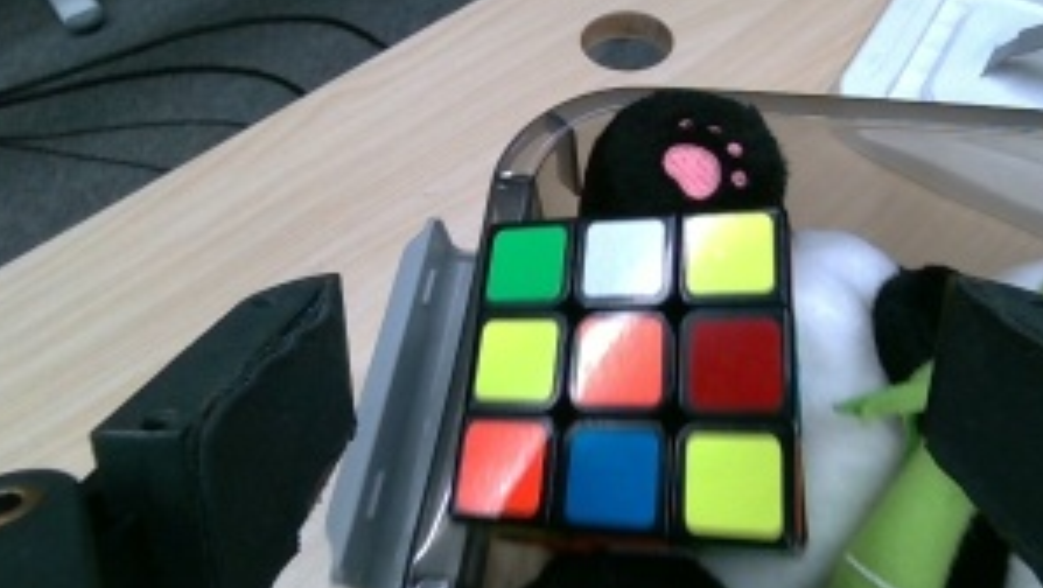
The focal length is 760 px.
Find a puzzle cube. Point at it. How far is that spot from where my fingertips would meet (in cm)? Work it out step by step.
Where the fingertips would meet: pixel (642, 330), depth ≈ 11.4 cm
Puzzle cube: pixel (631, 376), depth ≈ 14.0 cm
Ahead = object depth - fingertip depth = 14.0 - 11.4 = 2.6 cm
Right of the fingertips ≈ 0.0 cm
Down from the fingertips ≈ 1.0 cm
Total distance = √(ahead² + right² + down²) = √(2.6² + 0.0² + 1.0²) = 2.8 cm
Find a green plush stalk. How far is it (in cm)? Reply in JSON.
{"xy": [897, 544], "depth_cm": 15.2}
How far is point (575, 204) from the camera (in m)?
0.202
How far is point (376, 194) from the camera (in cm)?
35.2
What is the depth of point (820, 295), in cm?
18.3
